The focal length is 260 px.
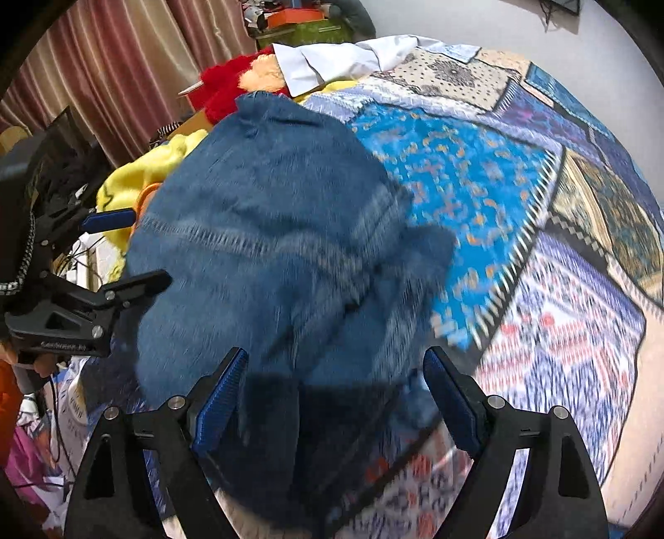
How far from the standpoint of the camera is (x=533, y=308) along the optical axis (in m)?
0.143

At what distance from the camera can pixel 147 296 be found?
0.135 meters

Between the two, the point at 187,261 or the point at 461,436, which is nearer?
the point at 461,436

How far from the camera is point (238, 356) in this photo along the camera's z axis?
9.8 cm

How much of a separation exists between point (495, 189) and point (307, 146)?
188 mm

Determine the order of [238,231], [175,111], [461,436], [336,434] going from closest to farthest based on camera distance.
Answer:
[461,436] → [336,434] → [238,231] → [175,111]

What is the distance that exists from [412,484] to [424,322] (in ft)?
0.305

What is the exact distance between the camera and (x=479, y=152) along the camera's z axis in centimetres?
22.6

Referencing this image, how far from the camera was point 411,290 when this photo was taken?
120 mm

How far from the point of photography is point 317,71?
404mm

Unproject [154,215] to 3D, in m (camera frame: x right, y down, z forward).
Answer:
(-0.154, -0.055, 0.172)

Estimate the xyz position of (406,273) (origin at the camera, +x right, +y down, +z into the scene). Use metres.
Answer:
(0.035, -0.003, 0.123)

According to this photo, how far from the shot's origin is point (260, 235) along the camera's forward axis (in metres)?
0.130

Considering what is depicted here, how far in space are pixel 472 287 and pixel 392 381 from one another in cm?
10.3

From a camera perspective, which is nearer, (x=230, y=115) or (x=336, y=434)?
(x=336, y=434)

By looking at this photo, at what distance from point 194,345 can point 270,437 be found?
5.9 centimetres

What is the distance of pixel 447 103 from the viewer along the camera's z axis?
294 mm

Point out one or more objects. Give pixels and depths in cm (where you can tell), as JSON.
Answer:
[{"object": "patchwork bedspread", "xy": [518, 207], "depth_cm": 19.0}, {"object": "striped pinkish curtain", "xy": [103, 75]}]
